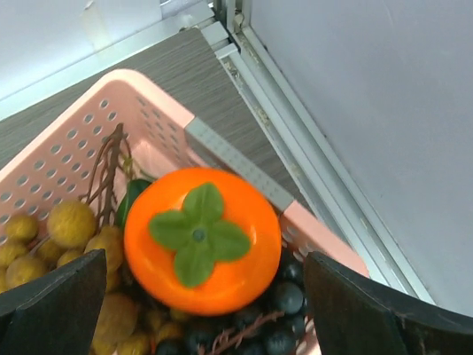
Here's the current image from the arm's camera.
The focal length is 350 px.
[request] Along the image's horizontal, which way should someone push the yellow fruit @ [70, 224] to move it toward the green leaf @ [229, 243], right or left?
[reply] right
[request] From the camera's perspective, is 'to the right of the yellow fruit @ [70, 224]' a wrong description of where the green leaf is?
[reply] no
